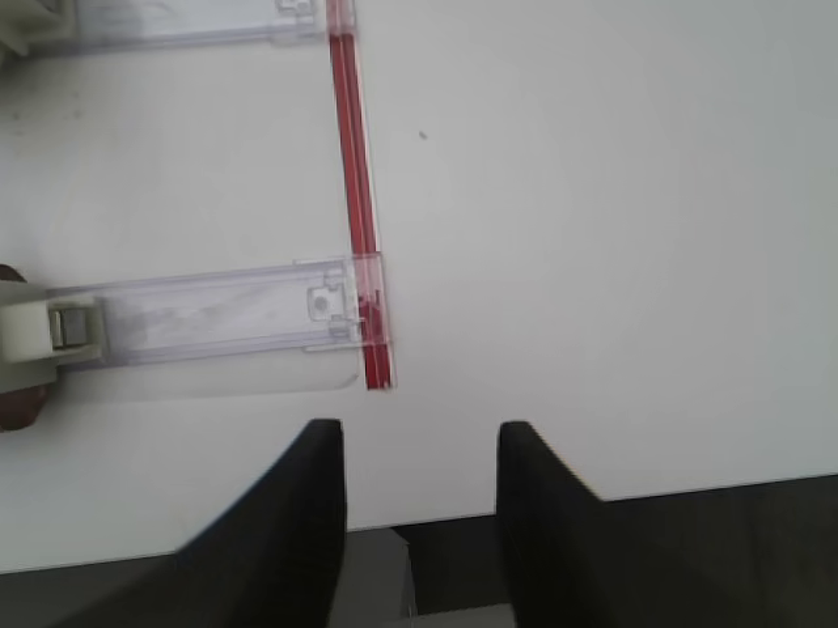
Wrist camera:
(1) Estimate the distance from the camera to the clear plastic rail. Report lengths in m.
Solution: ~0.263 m
